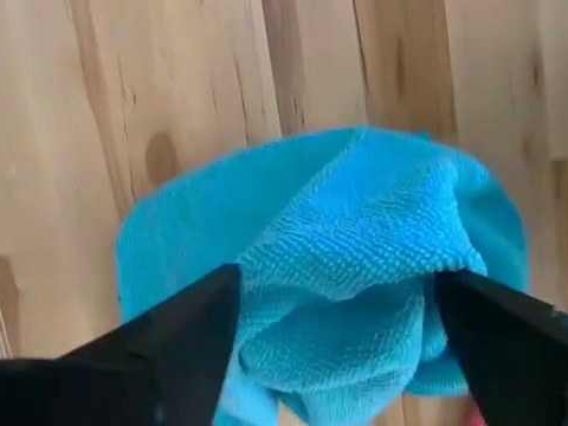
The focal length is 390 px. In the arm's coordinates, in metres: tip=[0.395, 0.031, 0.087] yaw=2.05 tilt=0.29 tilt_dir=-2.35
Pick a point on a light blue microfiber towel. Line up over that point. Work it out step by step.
Light blue microfiber towel: pixel (335, 266)
Going straight down, the gripper lands at: (343, 278)
Gap right in the picture ≈ -0.002 m
Gap up in the picture ≈ 0.005 m
Picture right, in the arm's axes = (cos(yaw), sin(yaw)) = (cos(2.05), sin(2.05)) = (-0.461, 0.887)
Picture up, in the arm's axes = (-sin(yaw), cos(yaw)) = (-0.887, -0.461)
Move = gap right × picture right + gap up × picture up = -0.002 × (-0.461, 0.887) + 0.005 × (-0.887, -0.461) = (-0.004, -0.004) m
New position = tip + move = (0.395, 0.031) + (-0.004, -0.004) = (0.391, 0.027) m
Distance to move = √((-0.004)² + (-0.004)²) = 0.006 m
Lined up before moving (within 0.02 m)? 0.006 < 0.02, so yes
